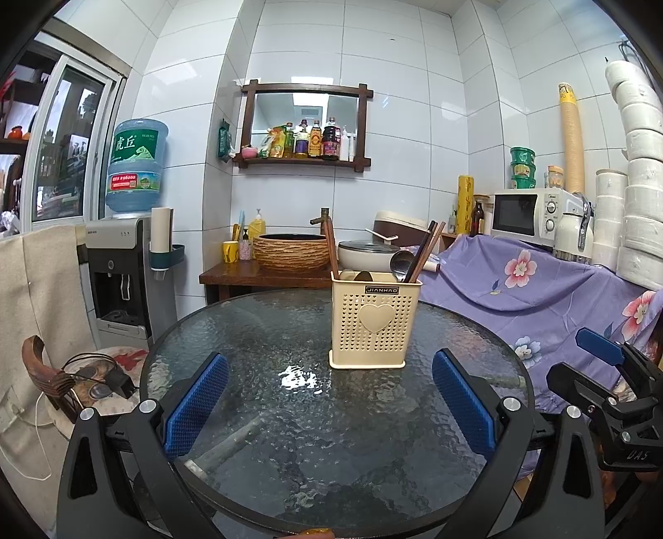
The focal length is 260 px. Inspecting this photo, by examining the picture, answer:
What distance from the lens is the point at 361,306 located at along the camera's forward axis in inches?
15.20

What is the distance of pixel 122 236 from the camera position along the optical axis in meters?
0.683

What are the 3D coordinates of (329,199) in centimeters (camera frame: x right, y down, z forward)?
(-1.2, -45.5, 140.6)

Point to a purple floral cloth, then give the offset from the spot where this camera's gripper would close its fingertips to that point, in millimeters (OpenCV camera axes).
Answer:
[539, 299], offset (711, 34, 522)

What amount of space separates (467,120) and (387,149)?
2.277 feet

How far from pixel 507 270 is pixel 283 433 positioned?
3.324 ft

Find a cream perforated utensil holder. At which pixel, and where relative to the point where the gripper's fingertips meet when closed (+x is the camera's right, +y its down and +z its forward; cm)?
(374, 321), offset (6.8, 3.3, 26.4)

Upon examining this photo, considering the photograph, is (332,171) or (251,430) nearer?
(251,430)

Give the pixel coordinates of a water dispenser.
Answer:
[124, 274]

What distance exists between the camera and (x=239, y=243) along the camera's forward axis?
127.4cm

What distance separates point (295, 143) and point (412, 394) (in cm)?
131.8

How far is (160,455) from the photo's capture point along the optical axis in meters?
0.046

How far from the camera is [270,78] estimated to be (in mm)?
1178

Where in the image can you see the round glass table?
(257, 332)

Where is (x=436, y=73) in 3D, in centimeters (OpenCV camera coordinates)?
(74.0, -144.2, 122.6)

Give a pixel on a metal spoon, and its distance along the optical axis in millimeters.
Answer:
(401, 263), 429 millimeters

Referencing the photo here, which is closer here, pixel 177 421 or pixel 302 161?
pixel 177 421

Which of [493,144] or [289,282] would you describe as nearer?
[289,282]

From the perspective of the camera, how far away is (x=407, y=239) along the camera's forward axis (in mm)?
1244

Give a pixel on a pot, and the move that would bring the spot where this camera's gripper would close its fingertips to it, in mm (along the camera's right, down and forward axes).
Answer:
(365, 253), offset (139, -139, 904)

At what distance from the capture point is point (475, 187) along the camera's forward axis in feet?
4.471

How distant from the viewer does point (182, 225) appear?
0.975 metres

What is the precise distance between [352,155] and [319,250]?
2.051 feet
